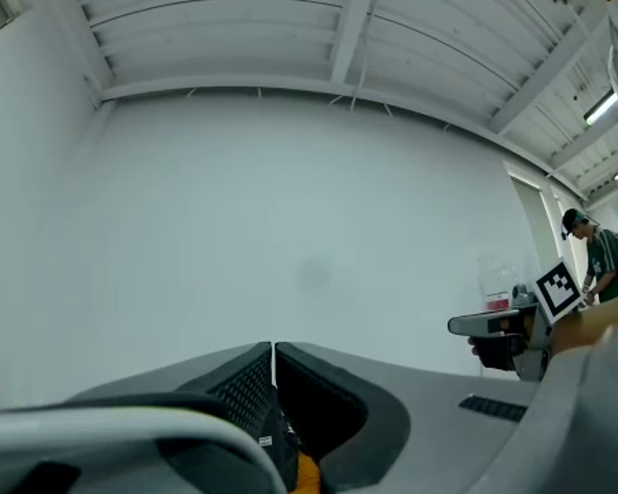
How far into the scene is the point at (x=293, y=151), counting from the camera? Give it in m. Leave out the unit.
1.23
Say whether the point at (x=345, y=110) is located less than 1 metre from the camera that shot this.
No.
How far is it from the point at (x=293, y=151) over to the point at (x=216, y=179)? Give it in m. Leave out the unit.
0.51
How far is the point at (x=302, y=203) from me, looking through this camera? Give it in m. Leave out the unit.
1.13
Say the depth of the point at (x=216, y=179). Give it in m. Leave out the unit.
1.05
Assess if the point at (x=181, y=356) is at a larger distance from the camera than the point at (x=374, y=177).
No.
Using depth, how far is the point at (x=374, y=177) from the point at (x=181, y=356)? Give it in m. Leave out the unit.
1.46
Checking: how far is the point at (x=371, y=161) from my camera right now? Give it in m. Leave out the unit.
1.35
